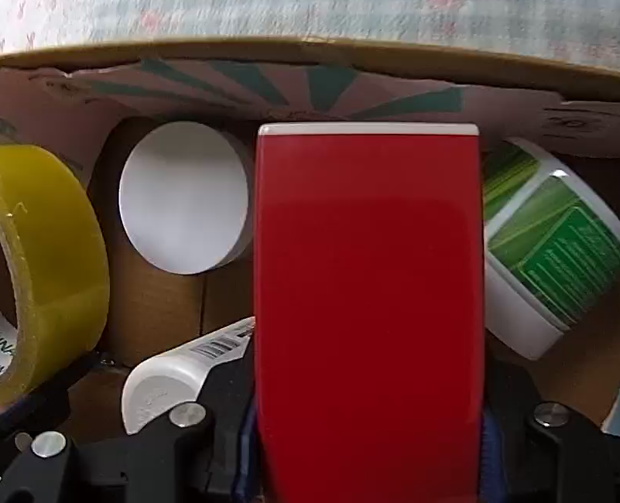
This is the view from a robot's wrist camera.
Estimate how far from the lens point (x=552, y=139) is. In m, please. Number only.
0.157
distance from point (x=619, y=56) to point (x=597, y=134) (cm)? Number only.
7.4
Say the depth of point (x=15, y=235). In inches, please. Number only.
5.0
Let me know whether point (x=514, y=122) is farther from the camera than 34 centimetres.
No
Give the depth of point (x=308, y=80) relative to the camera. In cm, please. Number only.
14.6
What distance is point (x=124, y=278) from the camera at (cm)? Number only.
26.7
